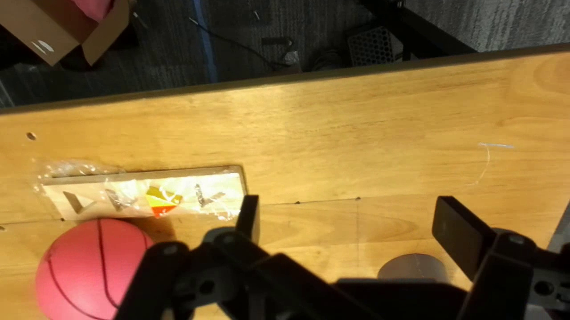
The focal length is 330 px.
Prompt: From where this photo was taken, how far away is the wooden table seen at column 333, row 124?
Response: around 31.5 centimeters

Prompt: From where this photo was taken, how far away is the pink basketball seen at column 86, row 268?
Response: around 31.7 centimeters

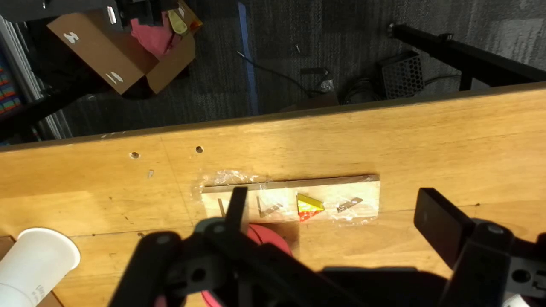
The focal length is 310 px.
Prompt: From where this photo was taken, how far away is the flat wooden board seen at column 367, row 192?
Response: around 37.3 centimeters

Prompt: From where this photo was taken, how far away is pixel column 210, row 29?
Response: around 113.4 centimeters

